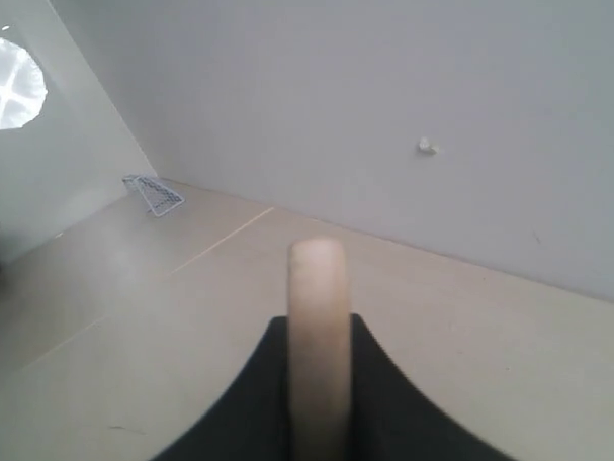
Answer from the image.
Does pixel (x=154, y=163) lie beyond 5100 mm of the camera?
No
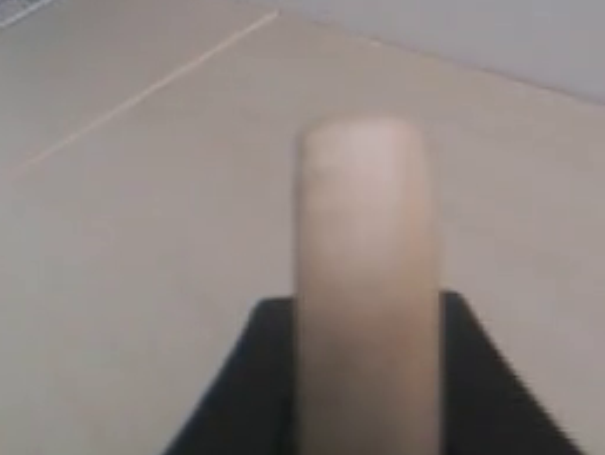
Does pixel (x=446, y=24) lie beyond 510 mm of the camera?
Yes
